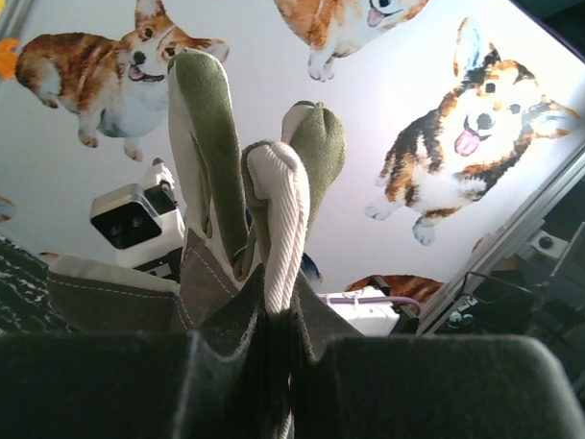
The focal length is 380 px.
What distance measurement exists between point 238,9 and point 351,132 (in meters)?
0.314

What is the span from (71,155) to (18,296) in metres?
0.308

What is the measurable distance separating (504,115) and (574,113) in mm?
129

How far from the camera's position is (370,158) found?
0.755 meters

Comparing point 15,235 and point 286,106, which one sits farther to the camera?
point 15,235

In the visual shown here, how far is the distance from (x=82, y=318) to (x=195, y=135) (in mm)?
79

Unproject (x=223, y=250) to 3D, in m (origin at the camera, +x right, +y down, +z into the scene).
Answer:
(-0.028, 0.013, 0.154)

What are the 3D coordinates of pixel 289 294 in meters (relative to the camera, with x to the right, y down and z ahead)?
(-0.001, 0.021, 0.105)

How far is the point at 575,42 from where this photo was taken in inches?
28.54

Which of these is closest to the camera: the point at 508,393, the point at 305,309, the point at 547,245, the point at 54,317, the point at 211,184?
the point at 508,393

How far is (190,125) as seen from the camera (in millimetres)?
142

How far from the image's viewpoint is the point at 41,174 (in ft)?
2.624

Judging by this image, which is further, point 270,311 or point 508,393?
point 270,311

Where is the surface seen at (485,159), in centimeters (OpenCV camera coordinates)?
(37.8, -11.7, 74.7)

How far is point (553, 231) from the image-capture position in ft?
2.414

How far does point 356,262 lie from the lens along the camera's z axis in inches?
31.75

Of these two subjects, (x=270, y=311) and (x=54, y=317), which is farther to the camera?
(x=54, y=317)

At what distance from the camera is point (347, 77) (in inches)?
28.51

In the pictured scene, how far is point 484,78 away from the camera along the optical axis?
0.716 m

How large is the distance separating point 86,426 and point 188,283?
0.423 ft

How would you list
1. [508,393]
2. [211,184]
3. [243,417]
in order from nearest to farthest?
[508,393], [243,417], [211,184]

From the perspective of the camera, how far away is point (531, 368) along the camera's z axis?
0.032 m

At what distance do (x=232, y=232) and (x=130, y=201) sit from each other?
15.3 centimetres
